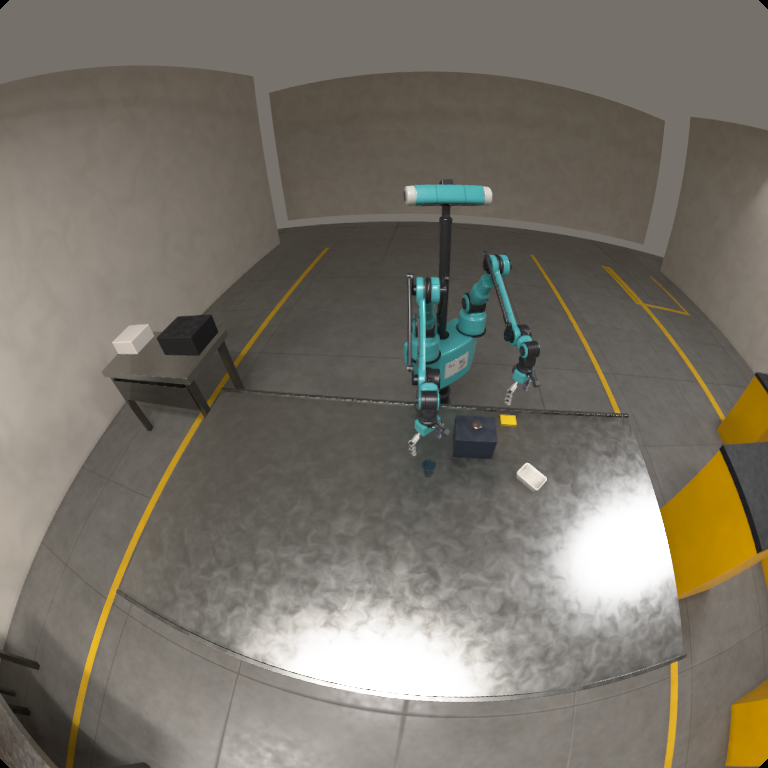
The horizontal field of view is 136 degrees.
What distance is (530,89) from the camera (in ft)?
16.249

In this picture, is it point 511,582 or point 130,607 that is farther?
point 130,607

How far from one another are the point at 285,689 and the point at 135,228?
4.716 m

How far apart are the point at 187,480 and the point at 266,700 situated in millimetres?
1400

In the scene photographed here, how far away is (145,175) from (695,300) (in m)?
9.541

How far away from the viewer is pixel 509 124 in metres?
5.760

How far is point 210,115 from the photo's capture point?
3.417m

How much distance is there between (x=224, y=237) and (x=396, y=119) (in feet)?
17.380

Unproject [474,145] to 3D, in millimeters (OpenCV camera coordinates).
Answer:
(2267, -5974, 6351)

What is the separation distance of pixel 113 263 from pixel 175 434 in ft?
7.114

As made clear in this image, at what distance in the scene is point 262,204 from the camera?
567.2 centimetres

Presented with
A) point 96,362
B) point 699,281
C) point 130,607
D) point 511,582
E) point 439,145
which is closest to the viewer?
point 511,582

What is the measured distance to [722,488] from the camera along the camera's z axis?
3.144 ft

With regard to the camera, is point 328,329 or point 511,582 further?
point 328,329

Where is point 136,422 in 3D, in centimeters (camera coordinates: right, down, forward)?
(-271.9, 42.3, 281.4)

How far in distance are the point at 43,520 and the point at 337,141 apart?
30.995 feet

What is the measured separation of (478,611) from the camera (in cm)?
90.2

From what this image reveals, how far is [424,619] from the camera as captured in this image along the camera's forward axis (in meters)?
0.902

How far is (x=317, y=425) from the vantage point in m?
1.586

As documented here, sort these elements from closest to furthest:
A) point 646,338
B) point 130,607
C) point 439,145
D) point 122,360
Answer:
point 130,607 < point 122,360 < point 646,338 < point 439,145

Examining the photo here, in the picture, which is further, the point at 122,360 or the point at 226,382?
the point at 226,382

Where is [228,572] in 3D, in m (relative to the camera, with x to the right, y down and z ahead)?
(-0.617, 0.748, 1.030)

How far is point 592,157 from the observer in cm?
574.0
